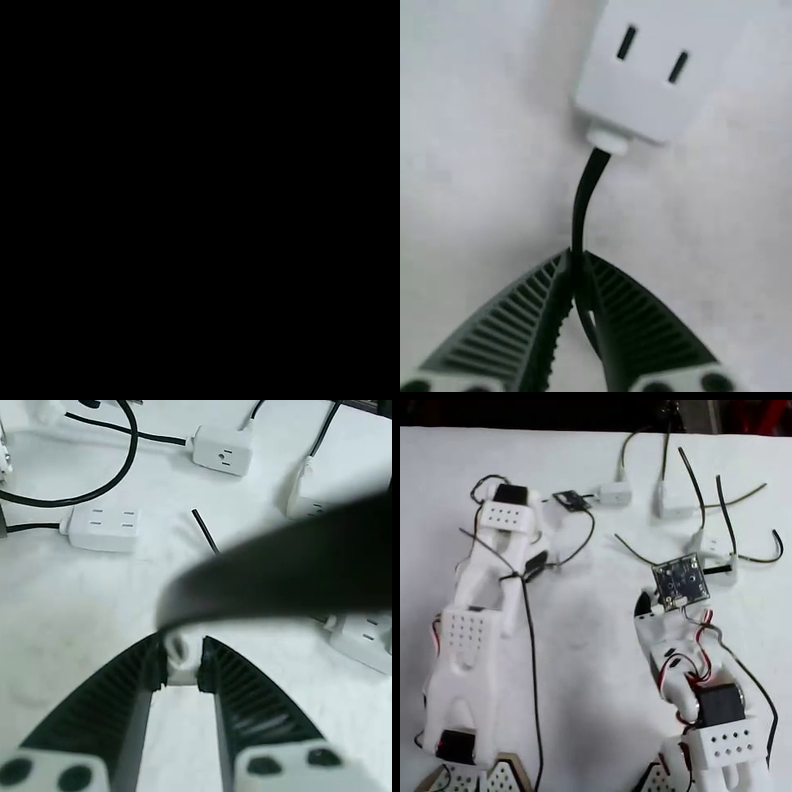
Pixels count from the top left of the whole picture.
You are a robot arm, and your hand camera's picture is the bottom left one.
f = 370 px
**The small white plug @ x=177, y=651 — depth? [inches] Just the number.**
5.0

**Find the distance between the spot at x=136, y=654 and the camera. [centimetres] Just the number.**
12.0

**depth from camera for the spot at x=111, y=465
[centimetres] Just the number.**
31.2

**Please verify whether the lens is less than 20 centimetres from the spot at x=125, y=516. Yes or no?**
No

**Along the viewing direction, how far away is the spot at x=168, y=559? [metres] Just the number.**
0.275

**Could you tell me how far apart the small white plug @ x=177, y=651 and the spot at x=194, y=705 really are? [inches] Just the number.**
4.4

